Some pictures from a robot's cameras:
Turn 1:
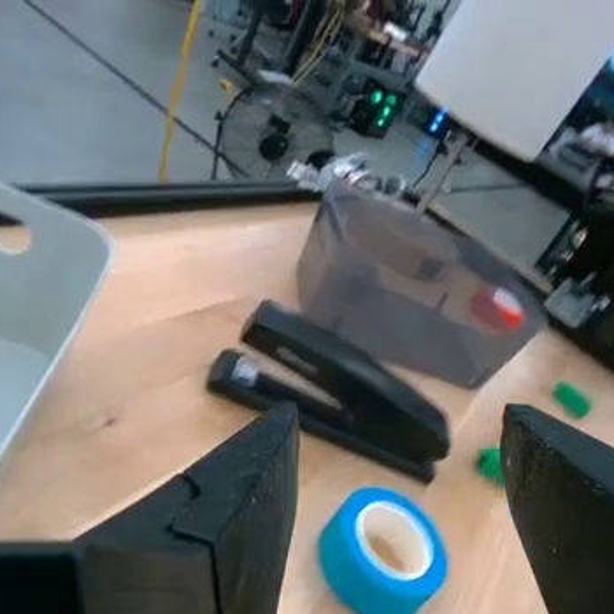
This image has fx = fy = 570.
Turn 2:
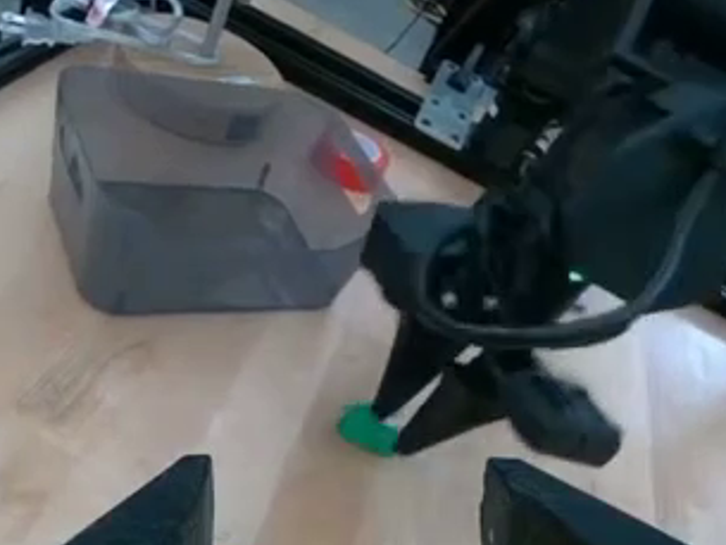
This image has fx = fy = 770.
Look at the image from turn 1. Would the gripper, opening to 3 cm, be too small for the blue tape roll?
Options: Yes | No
Yes

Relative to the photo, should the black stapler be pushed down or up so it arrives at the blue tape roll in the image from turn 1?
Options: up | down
down

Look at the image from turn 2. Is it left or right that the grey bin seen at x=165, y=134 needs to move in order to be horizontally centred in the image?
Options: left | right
right

